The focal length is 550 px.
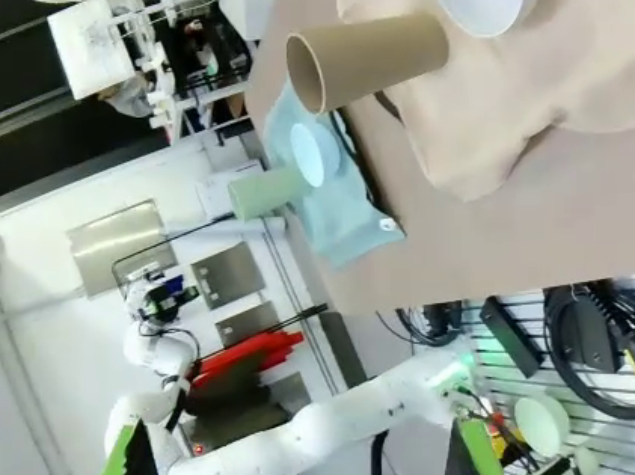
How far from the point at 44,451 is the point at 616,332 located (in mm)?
4311

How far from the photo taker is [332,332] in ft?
14.950

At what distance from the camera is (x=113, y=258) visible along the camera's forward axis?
4.406 metres

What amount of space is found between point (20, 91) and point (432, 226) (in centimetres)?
507.9

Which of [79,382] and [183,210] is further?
[183,210]

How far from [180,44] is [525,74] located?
3.073m

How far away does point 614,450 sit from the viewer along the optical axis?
731mm

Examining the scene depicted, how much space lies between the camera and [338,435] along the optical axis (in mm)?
960

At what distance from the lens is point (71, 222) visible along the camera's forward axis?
440.4 centimetres

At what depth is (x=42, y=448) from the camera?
3.745 metres

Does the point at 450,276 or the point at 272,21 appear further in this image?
the point at 272,21

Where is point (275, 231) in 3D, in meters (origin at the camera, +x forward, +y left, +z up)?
(4.765, 0.366, 0.054)

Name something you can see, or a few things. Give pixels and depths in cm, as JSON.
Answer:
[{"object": "brown tumbler", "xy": [368, 56], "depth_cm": 51.6}]

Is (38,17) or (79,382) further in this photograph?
(38,17)

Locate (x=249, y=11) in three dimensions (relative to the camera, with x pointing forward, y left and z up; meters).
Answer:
(2.735, 0.347, 1.207)

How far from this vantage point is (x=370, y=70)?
1.713 feet

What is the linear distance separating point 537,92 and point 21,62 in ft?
17.879

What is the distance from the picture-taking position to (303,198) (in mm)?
1184
